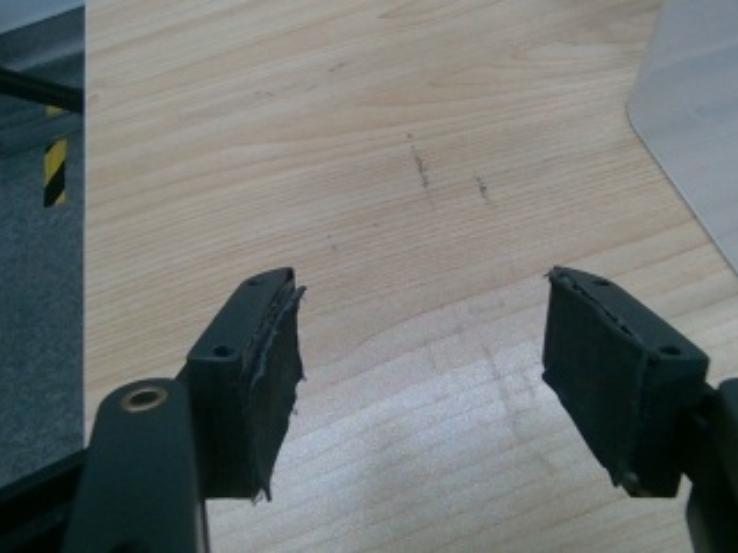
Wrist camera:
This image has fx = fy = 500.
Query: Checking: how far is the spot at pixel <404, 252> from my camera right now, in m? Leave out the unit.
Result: 0.194
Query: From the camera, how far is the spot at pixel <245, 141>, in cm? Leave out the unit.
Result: 23.2
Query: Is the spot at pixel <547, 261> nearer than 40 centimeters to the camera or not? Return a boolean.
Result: true
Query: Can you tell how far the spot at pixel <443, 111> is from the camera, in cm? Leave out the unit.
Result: 22.1
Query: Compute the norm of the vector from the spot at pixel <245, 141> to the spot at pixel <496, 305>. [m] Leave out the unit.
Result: 0.137
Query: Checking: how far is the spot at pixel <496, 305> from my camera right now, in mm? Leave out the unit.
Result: 179
